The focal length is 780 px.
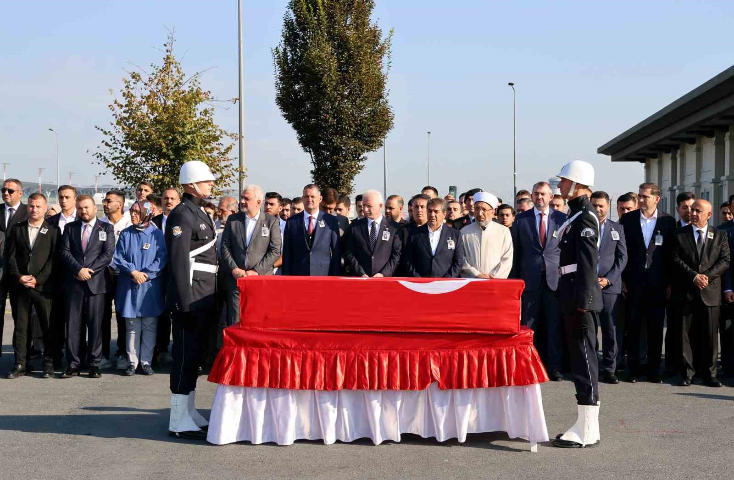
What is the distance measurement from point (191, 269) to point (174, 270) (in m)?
0.15

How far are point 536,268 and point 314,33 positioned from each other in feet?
74.4

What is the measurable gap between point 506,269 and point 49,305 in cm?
548

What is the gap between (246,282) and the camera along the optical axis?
6.16m

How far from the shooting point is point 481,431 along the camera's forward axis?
246 inches

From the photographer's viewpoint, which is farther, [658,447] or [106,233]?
[106,233]

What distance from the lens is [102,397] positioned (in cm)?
800

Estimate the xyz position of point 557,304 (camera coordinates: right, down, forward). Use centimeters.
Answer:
(227, 78, 926)

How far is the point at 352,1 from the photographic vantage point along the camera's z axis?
30.8 meters

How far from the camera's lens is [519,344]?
6.19 metres

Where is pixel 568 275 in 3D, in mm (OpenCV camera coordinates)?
(1680, 297, 6473)

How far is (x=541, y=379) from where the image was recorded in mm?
6070

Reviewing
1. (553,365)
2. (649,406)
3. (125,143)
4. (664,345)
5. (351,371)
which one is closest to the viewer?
(351,371)

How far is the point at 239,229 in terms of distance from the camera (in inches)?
352

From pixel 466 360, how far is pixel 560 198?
519 centimetres

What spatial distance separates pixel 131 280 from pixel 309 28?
2257cm

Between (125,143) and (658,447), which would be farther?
(125,143)

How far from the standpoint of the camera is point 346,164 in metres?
30.5

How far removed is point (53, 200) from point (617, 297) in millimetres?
49667

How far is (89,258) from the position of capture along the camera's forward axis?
9266mm

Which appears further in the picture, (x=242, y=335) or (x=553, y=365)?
(x=553, y=365)

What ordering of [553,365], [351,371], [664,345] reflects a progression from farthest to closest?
[664,345] > [553,365] > [351,371]

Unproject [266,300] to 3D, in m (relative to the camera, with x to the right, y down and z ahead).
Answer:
(-0.80, 0.48, 6.17)
